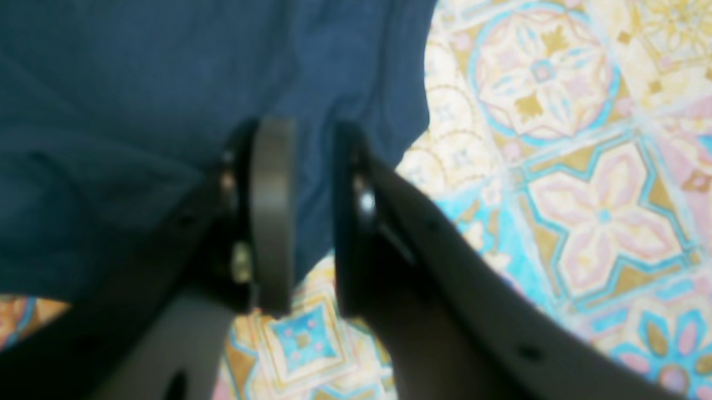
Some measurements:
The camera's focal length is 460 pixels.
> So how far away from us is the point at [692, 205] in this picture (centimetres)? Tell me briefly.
The depth of the point at [692, 205] is 27.6 cm.
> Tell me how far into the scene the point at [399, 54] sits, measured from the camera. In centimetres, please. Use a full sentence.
The z-distance from the camera to the point at [399, 54] is 26.8 cm.
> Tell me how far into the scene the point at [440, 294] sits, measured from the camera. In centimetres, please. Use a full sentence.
From the look of it, the point at [440, 294] is 6.9 cm from the camera.
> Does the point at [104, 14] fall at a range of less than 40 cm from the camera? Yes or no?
yes
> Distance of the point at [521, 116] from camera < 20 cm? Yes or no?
no
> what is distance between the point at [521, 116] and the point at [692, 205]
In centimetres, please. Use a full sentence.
Taking depth into account, the point at [521, 116] and the point at [692, 205] are 10.4 cm apart.
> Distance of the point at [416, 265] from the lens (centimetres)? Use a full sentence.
From the lens, the point at [416, 265] is about 7.7 cm away.
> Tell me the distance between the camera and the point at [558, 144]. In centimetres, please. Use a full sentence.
The camera sees the point at [558, 144] at a depth of 27.3 cm.
